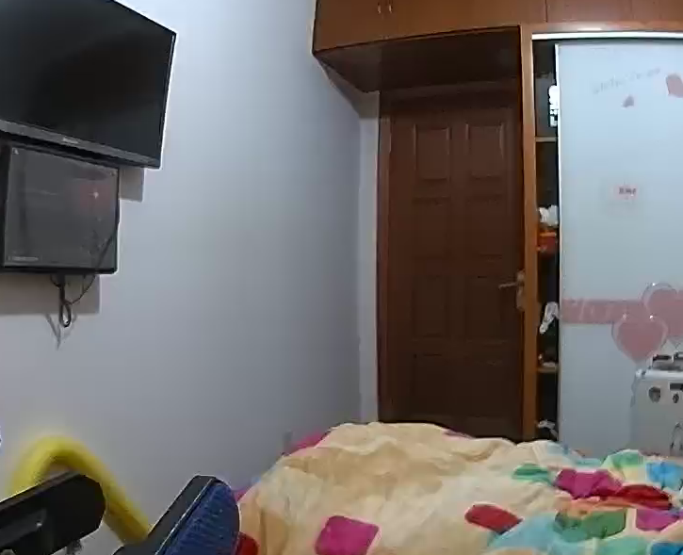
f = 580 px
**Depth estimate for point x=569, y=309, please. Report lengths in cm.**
217

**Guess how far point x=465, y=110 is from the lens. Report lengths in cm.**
296

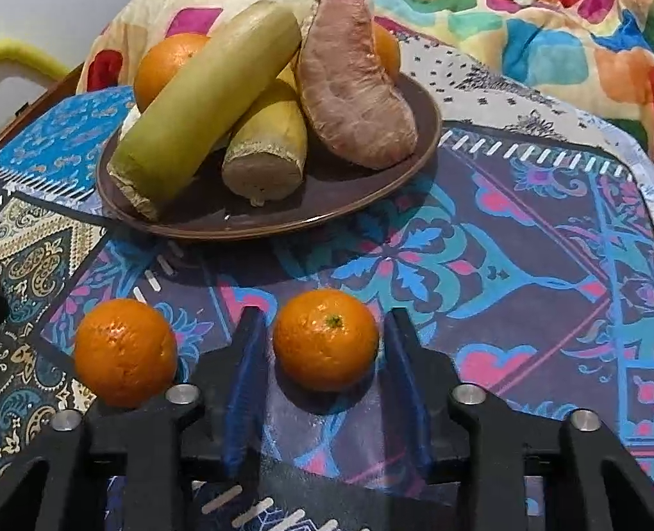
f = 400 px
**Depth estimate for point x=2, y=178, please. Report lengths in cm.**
24

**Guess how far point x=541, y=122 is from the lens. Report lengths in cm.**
21

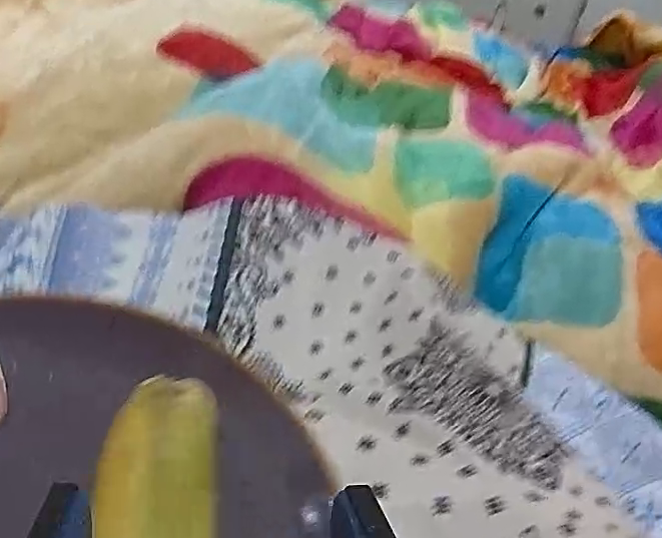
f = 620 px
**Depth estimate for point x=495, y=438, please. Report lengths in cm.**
24

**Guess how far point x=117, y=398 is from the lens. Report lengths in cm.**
20

